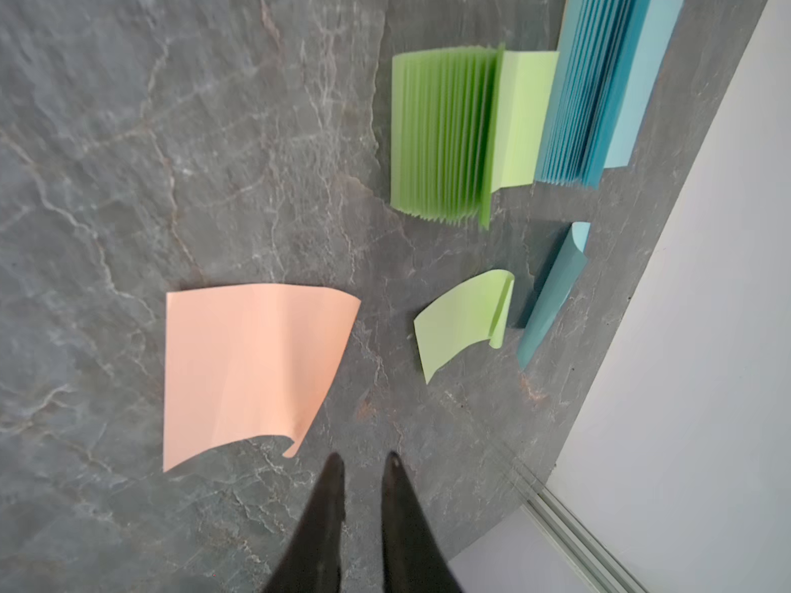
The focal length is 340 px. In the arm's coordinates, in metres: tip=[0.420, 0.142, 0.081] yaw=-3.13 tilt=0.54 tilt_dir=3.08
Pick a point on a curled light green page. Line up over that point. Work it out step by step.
Curled light green page: pixel (465, 317)
Spot straight below the gripper: (281, 338)
Gap right in the picture ≈ 0.112 m
Gap up in the picture ≈ -0.025 m (measured in the arm's xy plane; from this camera angle, the point appears above the landing spot)
Picture right, in the arm's axes = (cos(yaw), sin(yaw)) = (cos(-3.13), sin(-3.13)) = (-1.000, -0.012)
Picture up, in the arm's axes = (-sin(yaw), cos(yaw)) = (0.012, -1.000)
Move = gap right × picture right + gap up × picture up = 0.112 × (-1.000, -0.012) + (-0.025) × (0.012, -1.000) = (-0.112, 0.024) m
Goal = tip + move = (0.420, 0.142) + (-0.112, 0.024) = (0.308, 0.166) m
Length of the move = √((-0.112)² + 0.024²) = 0.115 m
Lined up before moving (within 0.02 m)? 0.115 ≥ 0.02, so no
